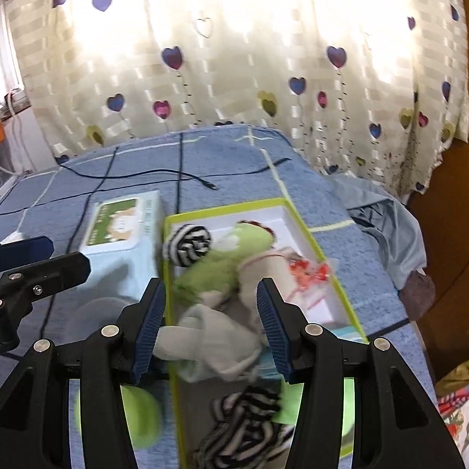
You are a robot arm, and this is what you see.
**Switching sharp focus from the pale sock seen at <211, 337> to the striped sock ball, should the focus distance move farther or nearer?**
farther

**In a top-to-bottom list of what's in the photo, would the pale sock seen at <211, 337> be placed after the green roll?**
yes

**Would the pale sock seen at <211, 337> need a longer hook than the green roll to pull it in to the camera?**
no

